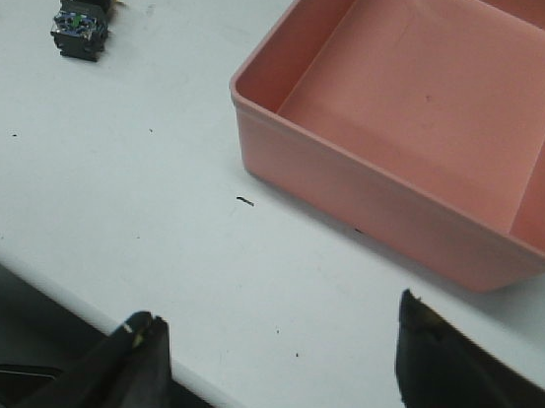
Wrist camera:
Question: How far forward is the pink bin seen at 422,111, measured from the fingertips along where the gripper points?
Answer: roughly 13.5 in

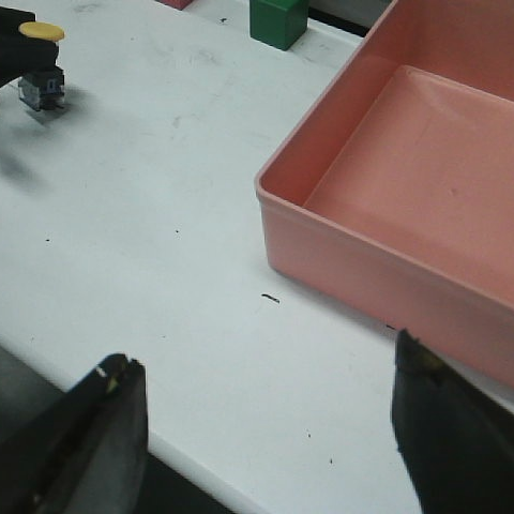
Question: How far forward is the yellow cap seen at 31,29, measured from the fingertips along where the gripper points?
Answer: roughly 15.5 in

